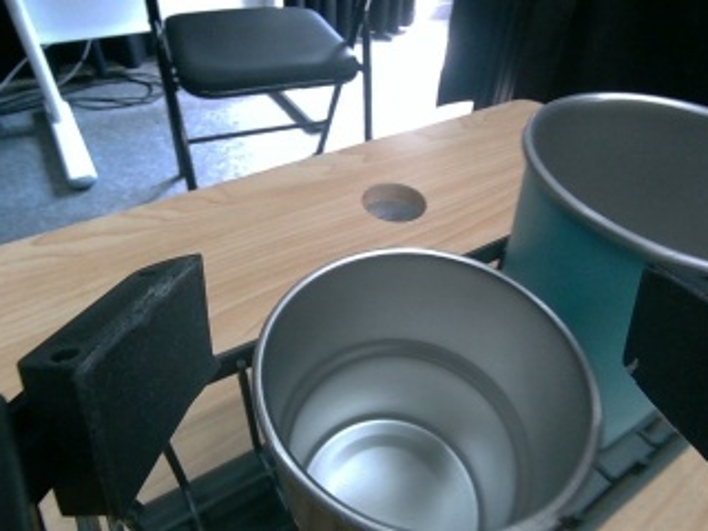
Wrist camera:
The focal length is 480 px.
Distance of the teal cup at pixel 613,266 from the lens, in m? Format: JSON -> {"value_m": 0.109}
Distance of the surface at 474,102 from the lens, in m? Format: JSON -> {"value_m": 1.451}
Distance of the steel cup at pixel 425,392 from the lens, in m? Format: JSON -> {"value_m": 0.152}
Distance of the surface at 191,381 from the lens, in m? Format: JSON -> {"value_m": 0.089}
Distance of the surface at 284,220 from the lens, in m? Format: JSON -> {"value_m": 0.347}
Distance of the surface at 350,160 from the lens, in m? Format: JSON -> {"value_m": 0.408}
